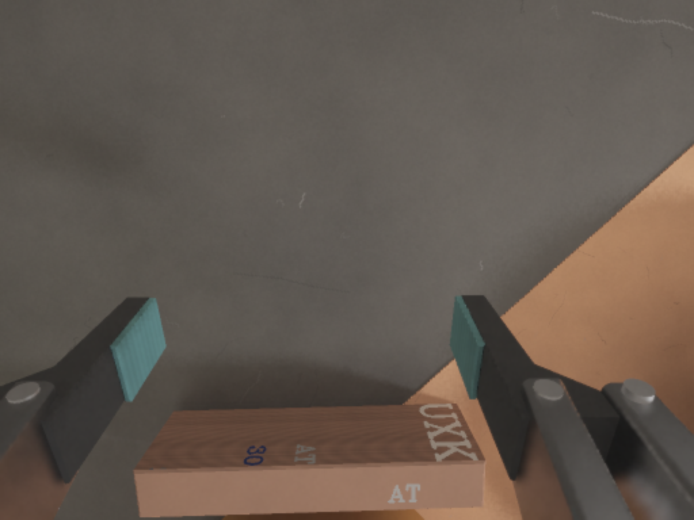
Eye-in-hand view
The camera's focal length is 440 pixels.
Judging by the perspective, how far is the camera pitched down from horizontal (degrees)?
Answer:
78
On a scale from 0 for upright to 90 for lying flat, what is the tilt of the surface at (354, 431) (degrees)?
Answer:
0
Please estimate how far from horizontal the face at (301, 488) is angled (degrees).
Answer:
0
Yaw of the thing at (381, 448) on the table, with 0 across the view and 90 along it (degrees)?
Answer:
1
